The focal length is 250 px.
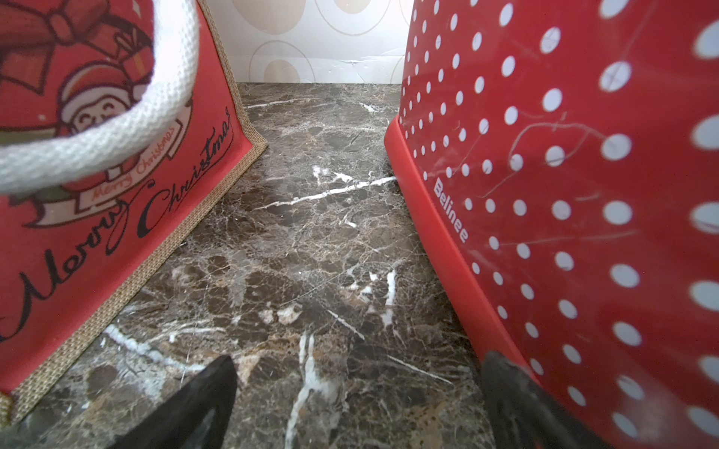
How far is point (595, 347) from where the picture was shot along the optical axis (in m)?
0.08

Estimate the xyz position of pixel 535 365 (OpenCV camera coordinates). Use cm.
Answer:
(7.9, 5.9, 11.2)

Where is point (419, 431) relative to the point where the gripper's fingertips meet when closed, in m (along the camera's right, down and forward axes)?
(0.033, 0.054, 0.040)

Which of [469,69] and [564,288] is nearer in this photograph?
[564,288]

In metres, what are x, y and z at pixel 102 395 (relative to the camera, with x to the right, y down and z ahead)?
(-0.147, 0.092, 0.144)

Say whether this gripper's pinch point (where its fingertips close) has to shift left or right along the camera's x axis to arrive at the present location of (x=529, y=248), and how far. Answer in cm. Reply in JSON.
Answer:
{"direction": "right", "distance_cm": 6.9}

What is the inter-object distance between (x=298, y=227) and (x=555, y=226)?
0.17 m

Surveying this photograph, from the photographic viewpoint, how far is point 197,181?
0.21m

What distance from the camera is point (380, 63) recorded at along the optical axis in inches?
15.08

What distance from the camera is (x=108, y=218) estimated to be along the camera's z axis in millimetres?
151

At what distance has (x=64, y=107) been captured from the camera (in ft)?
0.36

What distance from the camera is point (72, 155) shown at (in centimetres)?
10.9

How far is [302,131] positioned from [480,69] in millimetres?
221

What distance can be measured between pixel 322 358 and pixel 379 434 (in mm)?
48

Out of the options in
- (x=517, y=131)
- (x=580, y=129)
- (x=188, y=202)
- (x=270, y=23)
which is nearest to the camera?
(x=580, y=129)

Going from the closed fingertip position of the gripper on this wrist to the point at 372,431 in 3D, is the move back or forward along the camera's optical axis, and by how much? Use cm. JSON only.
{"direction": "forward", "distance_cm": 4.0}

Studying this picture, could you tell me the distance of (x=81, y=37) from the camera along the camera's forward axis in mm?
108

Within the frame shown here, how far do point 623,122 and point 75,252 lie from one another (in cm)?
24.3

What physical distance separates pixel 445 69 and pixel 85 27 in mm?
169

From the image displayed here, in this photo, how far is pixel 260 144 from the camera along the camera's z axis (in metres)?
0.27

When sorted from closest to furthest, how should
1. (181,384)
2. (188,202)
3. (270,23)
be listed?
(181,384) < (188,202) < (270,23)

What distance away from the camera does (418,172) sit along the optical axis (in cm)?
19.4

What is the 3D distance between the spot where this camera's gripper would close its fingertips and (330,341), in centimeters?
7.2

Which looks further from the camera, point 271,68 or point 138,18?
point 271,68

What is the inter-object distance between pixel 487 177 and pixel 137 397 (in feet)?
0.72

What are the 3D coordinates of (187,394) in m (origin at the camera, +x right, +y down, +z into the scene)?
(-0.049, 0.046, 0.073)
